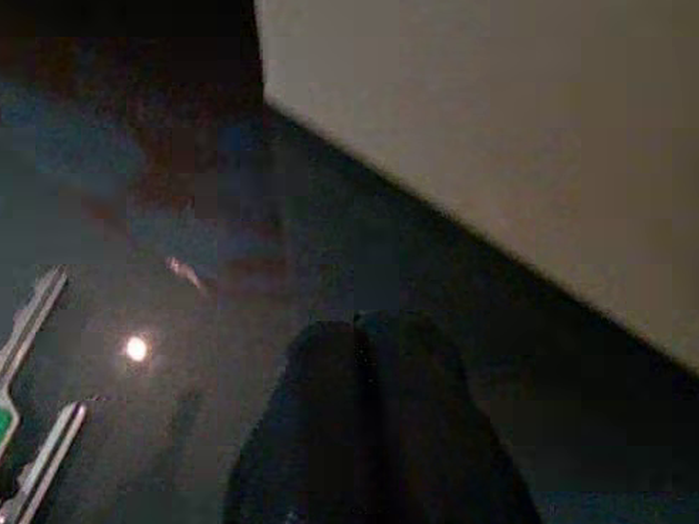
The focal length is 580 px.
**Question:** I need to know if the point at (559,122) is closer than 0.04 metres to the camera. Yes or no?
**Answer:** No.

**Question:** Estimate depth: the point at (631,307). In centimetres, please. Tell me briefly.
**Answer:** From the viewpoint of this photo, the point at (631,307) is 13.3 centimetres away.

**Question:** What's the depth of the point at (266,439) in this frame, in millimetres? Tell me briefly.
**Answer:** From the lens, the point at (266,439) is about 68 millimetres away.

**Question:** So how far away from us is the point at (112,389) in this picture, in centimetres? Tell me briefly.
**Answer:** The depth of the point at (112,389) is 13.6 centimetres.

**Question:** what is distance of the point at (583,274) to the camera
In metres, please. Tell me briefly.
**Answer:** Looking through the camera, the point at (583,274) is about 0.135 metres away.

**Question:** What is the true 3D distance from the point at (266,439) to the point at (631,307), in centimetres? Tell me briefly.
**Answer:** The point at (631,307) lies at a distance from the point at (266,439) of about 9.9 centimetres.

